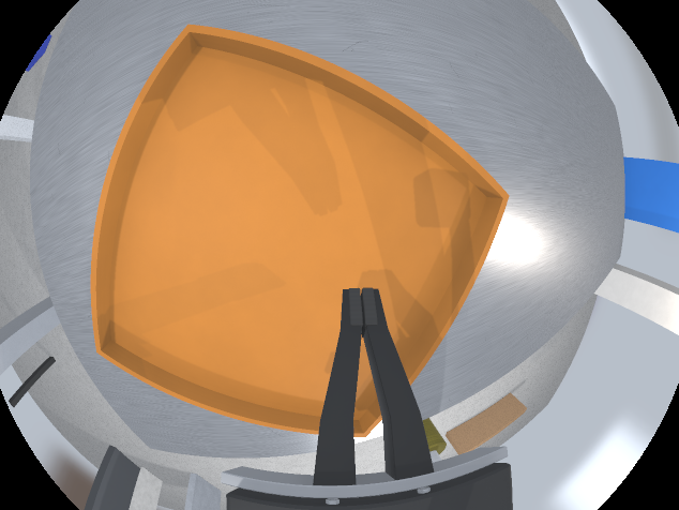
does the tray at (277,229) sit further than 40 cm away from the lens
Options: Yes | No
No
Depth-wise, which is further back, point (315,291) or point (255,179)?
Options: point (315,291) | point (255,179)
point (315,291)
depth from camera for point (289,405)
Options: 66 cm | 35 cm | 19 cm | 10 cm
19 cm
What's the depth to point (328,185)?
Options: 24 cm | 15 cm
15 cm
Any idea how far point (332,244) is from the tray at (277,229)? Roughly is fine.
4 cm
